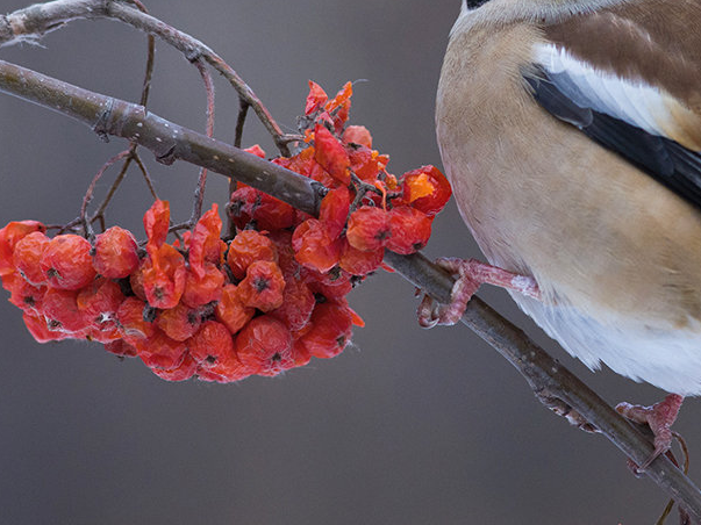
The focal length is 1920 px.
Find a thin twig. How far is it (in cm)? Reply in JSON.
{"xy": [101, 11], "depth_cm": 34.7}
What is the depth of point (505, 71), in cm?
41.3
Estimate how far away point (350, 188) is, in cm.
35.7
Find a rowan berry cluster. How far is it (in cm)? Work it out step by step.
Pixel: (233, 275)
Edges: (27, 321), (450, 195)
Size in the image = √((450 - 27)² + (321 - 195)²) = 441 px
Real size ≈ 8.2 cm
Distance = focal length × real size / size in the image = 1920 × 8.2 / 441 = 35.7 cm
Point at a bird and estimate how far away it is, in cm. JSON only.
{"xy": [638, 141], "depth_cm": 39.9}
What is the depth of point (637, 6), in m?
0.428
